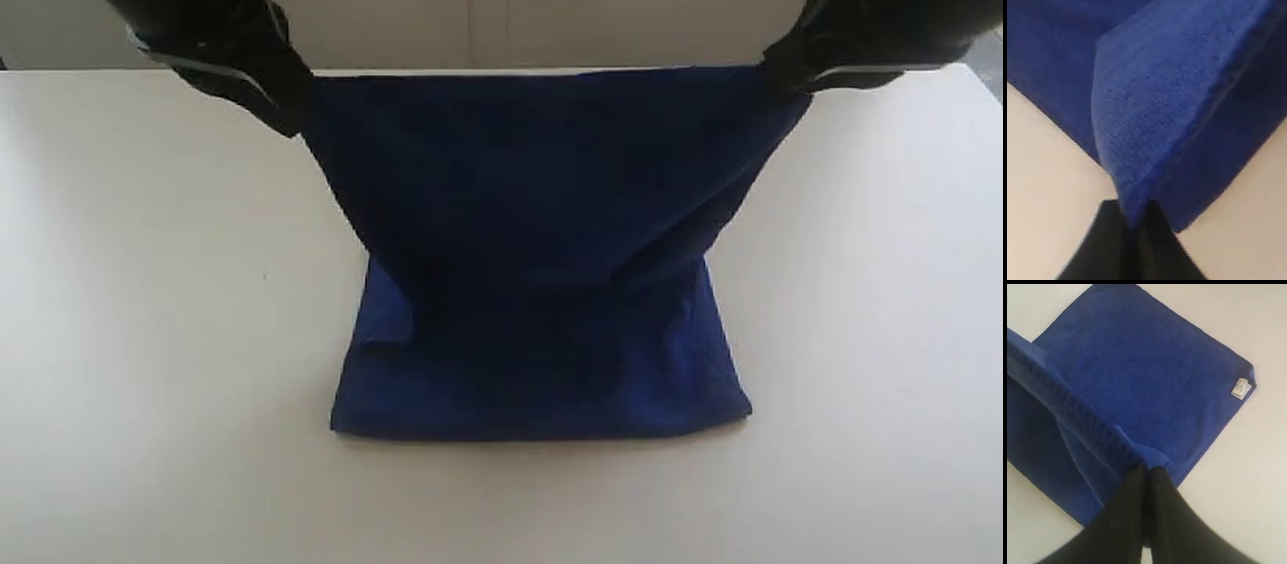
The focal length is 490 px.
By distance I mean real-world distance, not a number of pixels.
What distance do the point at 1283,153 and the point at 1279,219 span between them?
47 millimetres

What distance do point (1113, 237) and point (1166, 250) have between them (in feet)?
0.036

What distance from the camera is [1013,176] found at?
35.8cm

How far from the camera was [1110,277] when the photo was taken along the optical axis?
0.084 meters

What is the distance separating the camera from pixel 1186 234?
361 mm

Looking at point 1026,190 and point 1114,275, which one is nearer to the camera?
point 1114,275

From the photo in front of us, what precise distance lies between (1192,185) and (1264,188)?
52 millimetres

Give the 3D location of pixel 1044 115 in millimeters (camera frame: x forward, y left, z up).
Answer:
(360, 75, 18)

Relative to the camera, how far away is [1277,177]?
1.199ft

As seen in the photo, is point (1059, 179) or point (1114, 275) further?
point (1059, 179)

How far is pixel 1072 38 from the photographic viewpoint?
1.149 feet

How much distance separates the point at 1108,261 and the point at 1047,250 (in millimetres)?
281

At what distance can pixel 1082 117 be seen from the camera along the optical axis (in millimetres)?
349

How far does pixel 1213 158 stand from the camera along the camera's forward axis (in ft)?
1.170

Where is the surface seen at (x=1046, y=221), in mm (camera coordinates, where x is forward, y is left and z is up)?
(358, 72, -58)

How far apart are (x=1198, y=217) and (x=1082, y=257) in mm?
278

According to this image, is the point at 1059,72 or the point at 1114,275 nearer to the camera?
the point at 1114,275

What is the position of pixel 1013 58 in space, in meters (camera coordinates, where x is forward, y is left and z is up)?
(0.348, 0.096, 0.058)

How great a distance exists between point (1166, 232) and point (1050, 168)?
0.270 meters

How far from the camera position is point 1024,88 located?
1.148 feet

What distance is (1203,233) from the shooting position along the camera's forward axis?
362 mm
